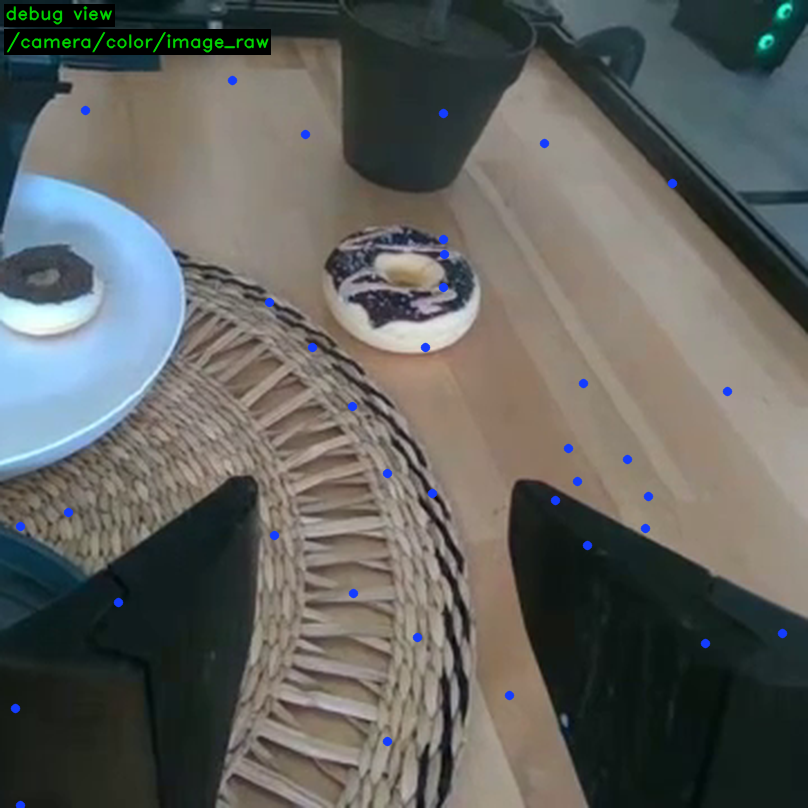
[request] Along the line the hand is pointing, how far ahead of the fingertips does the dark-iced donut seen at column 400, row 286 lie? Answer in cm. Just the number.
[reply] 27.6
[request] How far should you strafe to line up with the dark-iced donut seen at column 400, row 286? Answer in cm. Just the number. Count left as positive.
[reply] -2.8
